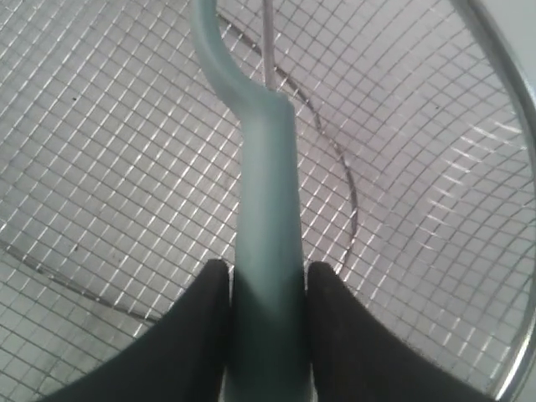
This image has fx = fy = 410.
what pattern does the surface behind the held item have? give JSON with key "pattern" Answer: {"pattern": "grid mesh"}
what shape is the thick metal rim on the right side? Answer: It's a smooth curve, like part of a circle.
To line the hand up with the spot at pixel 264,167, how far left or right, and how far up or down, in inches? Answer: 0.0 left; 1.5 up
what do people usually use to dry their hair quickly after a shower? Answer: a hair dryer
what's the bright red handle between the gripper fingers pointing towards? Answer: The handle is a muted teal rather than bright red, and it points towards the top of the photo.
